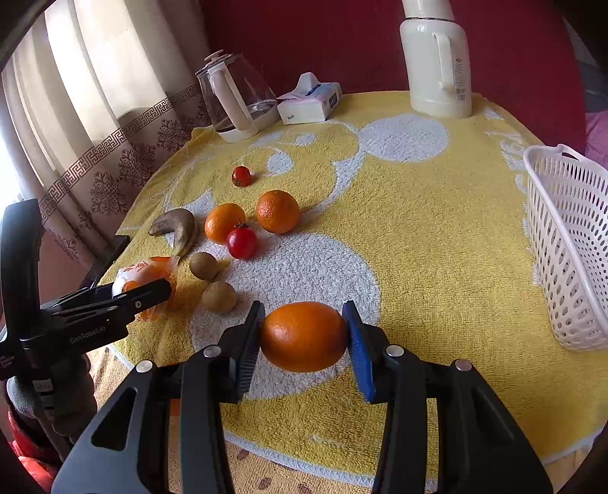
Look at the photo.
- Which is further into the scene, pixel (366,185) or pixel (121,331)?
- pixel (366,185)
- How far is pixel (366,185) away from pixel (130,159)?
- 696 mm
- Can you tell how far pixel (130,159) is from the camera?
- 534 mm
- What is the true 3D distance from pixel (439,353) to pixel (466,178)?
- 185 mm
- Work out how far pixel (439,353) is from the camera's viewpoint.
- 113 mm
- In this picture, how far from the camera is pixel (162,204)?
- 353 mm
